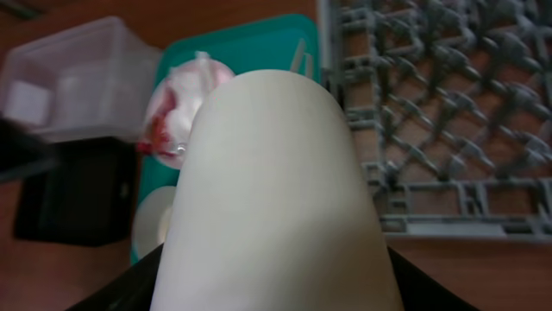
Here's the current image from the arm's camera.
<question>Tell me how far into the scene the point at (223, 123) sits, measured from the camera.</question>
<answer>9 centimeters.</answer>
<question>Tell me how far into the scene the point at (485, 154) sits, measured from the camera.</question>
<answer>30 centimeters.</answer>
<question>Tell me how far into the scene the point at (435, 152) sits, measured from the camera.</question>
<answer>33 centimeters.</answer>
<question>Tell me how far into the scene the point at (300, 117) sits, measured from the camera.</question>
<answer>9 centimeters.</answer>
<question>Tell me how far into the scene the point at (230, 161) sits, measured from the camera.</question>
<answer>8 centimeters.</answer>
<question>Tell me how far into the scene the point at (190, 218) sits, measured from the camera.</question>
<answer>7 centimeters.</answer>
